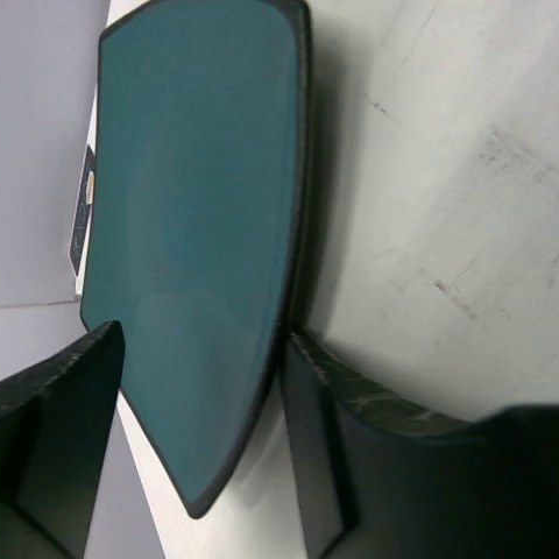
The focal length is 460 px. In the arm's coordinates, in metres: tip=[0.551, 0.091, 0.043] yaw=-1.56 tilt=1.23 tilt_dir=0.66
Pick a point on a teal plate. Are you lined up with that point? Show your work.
Teal plate: at (205, 78)
Going straight down, the gripper lands at: (224, 333)
Offset right in the picture ~ -0.004 m
Offset up in the picture ~ 0.085 m
Picture right, in the arm's axes = (cos(yaw), sin(yaw)) = (cos(-1.56), sin(-1.56)) = (0.011, -1.000)
Picture up, in the arm's axes = (-sin(yaw), cos(yaw)) = (1.000, 0.011)
Move = offset right * picture right + offset up * picture up = -0.004 * (0.011, -1.000) + 0.085 * (1.000, 0.011) = (0.085, 0.005) m
Target = tip + move = (0.551, 0.091) + (0.085, 0.005) = (0.636, 0.096) m
Distance to move = sqrt(0.085**2 + 0.005**2) = 0.085 m
Lined up (within 0.02 m)? 0.085 >= 0.02, so no
